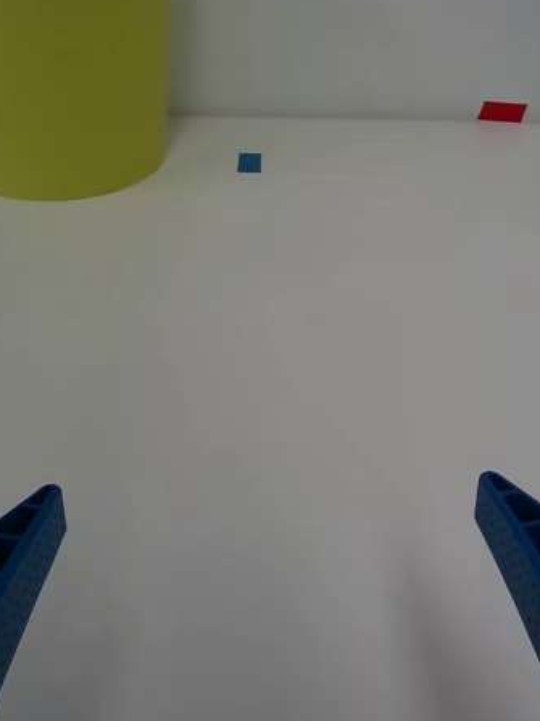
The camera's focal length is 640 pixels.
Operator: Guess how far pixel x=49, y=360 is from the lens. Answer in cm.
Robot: ~33.1 centimetres
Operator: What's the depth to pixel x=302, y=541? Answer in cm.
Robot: ~25.2 centimetres
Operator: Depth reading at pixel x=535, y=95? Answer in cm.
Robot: ~57.5 centimetres
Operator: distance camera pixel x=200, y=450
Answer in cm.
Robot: ~28.8 centimetres
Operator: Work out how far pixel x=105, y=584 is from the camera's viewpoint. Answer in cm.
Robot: ~23.8 centimetres
